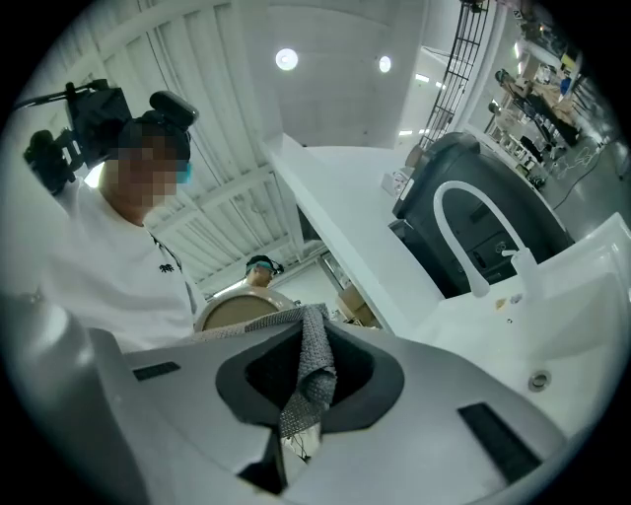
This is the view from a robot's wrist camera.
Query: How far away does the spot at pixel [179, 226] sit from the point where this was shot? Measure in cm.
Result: Looks like 150.3 cm.
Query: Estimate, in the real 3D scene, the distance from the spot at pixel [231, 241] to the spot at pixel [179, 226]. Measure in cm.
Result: It comes to 99.0 cm.
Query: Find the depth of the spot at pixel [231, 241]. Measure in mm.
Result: Looks like 2456 mm.
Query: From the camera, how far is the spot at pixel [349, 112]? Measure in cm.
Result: 268.4 cm.
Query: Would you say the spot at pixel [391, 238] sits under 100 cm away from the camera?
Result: yes
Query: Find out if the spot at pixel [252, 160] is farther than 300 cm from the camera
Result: no
